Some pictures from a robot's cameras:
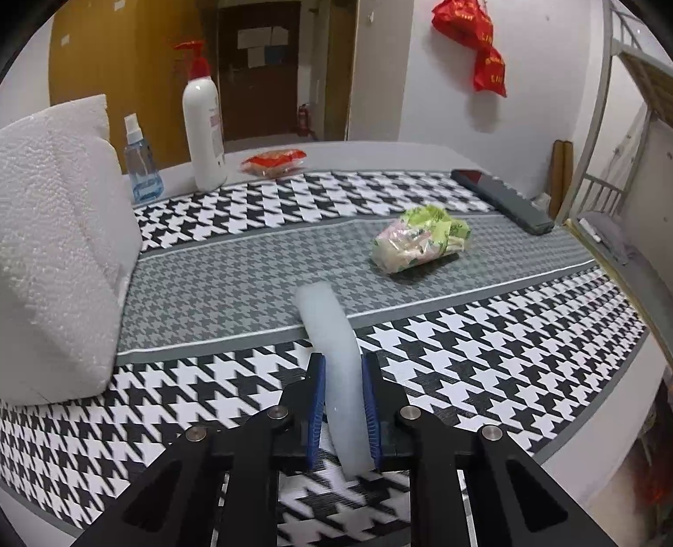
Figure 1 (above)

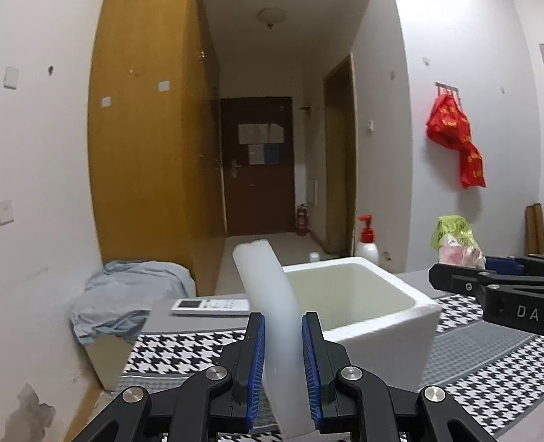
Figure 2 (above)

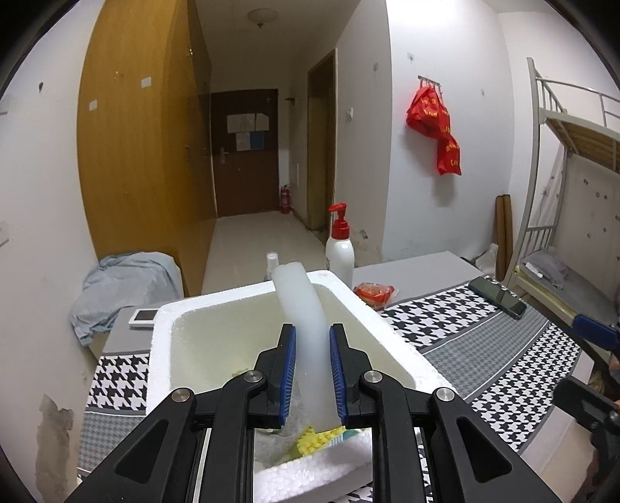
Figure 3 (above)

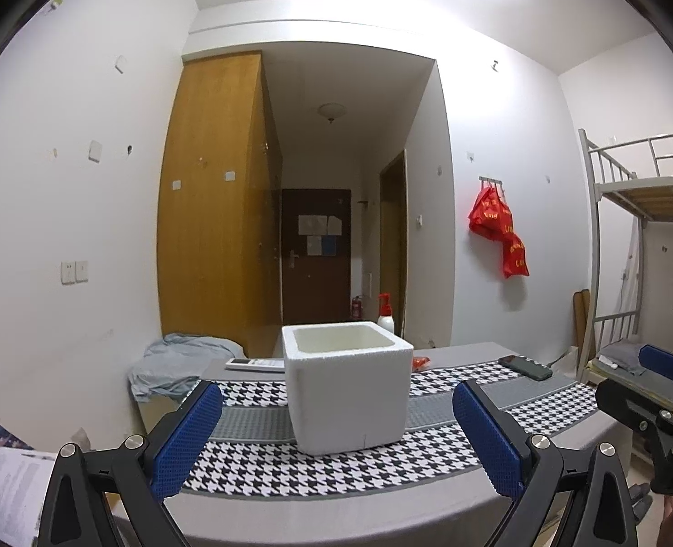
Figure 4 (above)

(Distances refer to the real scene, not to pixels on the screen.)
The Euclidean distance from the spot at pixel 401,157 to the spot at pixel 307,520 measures 2718mm.
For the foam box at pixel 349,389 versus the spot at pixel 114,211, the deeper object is the spot at pixel 114,211.
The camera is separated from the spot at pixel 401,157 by 2461mm.
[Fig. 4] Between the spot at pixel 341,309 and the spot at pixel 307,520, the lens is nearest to the spot at pixel 307,520.
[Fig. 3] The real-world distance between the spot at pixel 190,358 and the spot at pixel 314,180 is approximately 2773mm.
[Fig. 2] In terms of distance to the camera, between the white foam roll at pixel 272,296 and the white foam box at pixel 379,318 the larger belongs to the white foam box.
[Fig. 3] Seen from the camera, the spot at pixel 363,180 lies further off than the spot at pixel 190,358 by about 1413mm.
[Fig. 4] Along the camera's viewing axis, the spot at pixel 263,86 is 1801mm out.
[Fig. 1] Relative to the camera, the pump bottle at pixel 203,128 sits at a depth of 248mm.
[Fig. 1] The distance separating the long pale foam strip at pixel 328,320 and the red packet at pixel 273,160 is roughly 257mm.
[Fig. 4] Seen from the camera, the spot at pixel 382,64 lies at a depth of 1745mm.
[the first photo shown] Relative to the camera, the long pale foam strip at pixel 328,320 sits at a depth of 145mm.
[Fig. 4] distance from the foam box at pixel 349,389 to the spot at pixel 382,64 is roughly 2335mm
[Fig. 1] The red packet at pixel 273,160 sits 320mm from the camera.
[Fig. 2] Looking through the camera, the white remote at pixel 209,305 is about 559mm away.
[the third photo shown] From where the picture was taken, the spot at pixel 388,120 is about 1168mm away.
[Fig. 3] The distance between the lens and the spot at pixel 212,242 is 2707mm.
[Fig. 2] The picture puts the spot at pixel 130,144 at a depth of 1328mm.
